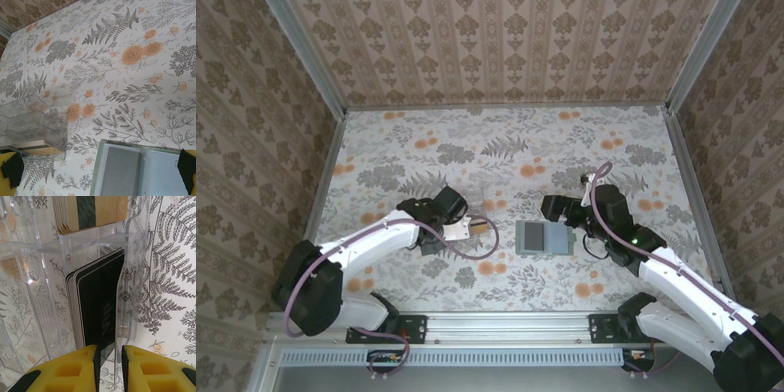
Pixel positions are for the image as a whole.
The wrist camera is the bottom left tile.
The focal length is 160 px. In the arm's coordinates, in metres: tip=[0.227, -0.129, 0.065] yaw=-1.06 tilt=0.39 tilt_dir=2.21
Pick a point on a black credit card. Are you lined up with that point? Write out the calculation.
Black credit card: at (98, 306)
Where the gripper would land: (133, 305)
Offset right in the picture ≈ -0.013 m
Offset up in the picture ≈ 0.022 m
Picture right, in the arm's axes = (cos(yaw), sin(yaw)) = (cos(-1.06), sin(-1.06)) = (0.489, -0.872)
Picture up, in the arm's axes = (-sin(yaw), cos(yaw)) = (0.872, 0.489)
Move = offset right × picture right + offset up × picture up = -0.013 × (0.489, -0.872) + 0.022 × (0.872, 0.489) = (0.013, 0.022) m
Goal = tip + move = (0.227, -0.129) + (0.013, 0.022) = (0.240, -0.107) m
Length of the move = √(0.013² + 0.022²) = 0.026 m
Lined up (within 0.02 m)? 0.026 ≥ 0.02, so no
